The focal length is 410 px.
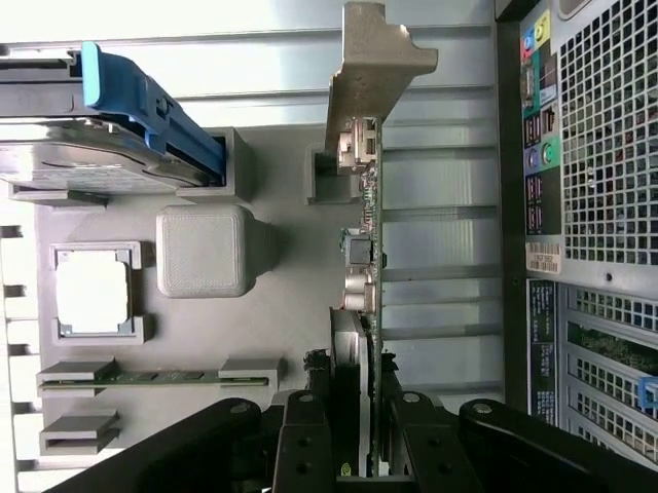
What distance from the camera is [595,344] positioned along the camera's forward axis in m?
0.221

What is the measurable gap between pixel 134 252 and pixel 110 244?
1.5 centimetres

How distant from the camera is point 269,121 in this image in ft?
0.877

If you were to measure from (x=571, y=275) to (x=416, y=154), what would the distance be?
118 millimetres

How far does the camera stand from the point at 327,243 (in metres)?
0.266

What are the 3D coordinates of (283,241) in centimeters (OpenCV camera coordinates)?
(-2.9, -0.6, 26.6)

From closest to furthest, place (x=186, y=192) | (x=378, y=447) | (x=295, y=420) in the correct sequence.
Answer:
(x=295, y=420)
(x=378, y=447)
(x=186, y=192)

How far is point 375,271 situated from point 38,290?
23.9cm

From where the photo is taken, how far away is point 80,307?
249 millimetres

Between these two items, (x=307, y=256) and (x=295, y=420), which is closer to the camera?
(x=295, y=420)

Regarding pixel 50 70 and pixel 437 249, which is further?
pixel 437 249

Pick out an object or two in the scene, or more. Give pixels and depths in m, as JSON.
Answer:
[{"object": "silver bracket", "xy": [375, 61], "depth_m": 0.106}]

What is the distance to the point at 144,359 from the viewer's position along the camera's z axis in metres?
0.265

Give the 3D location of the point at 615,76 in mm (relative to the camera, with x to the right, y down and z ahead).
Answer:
(124, -76, 172)

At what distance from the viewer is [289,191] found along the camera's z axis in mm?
264

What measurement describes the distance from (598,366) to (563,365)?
33 mm

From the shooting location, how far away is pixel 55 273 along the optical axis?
253 mm

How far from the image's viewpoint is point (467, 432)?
0.101 metres
